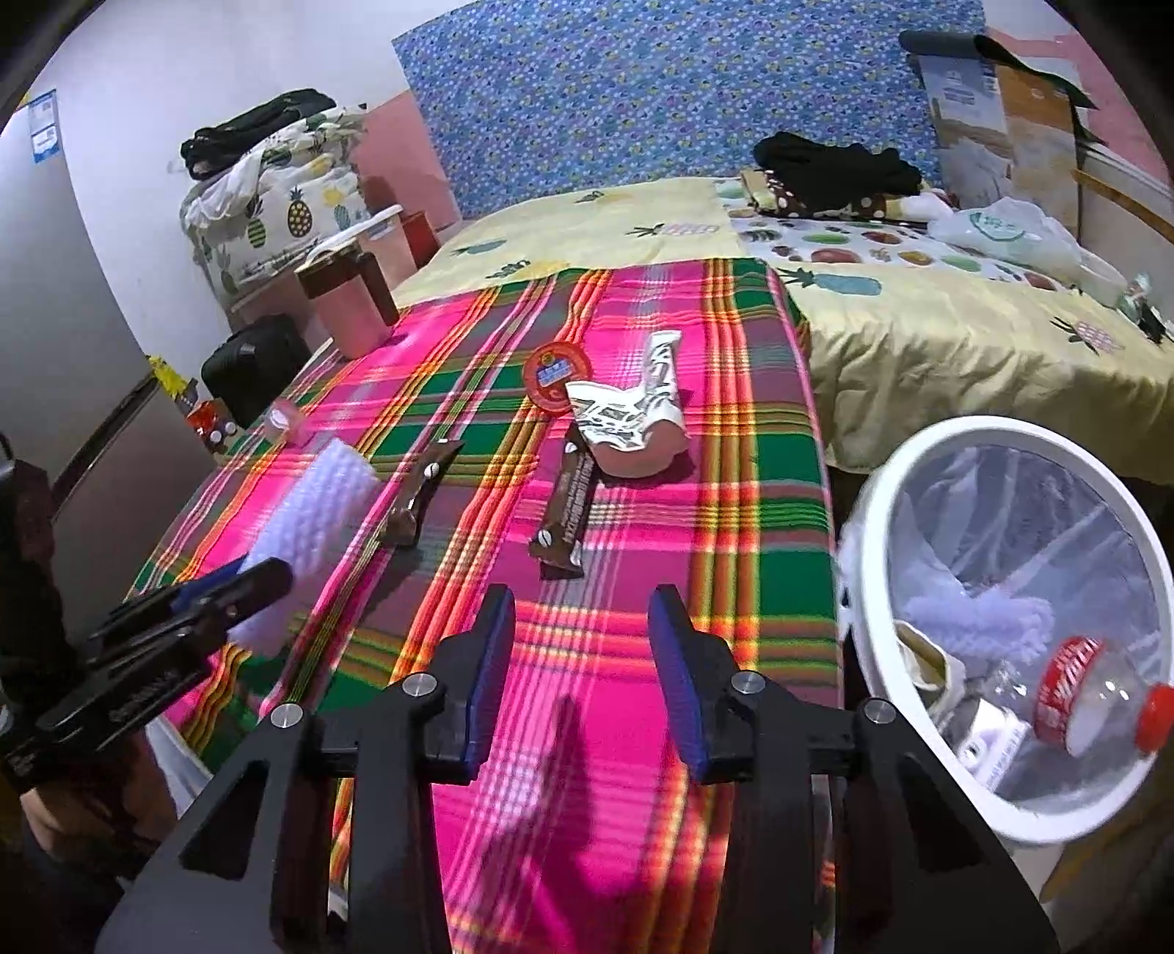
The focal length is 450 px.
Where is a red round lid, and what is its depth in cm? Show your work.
Position in the image: (560, 362)
Edges: (536, 404), (574, 343)
Size in the image = √((574 − 536)² + (404 − 343)²) = 72 px
True size ≈ 4.6 cm
Distance from the camera = focal length × true size ÷ size in the image = 450 × 4.6 ÷ 72 = 28.8 cm
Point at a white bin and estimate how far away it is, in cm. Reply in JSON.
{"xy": [874, 551], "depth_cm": 16.2}
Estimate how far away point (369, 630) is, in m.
0.208
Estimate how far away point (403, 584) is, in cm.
22.5
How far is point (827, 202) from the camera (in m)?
0.735
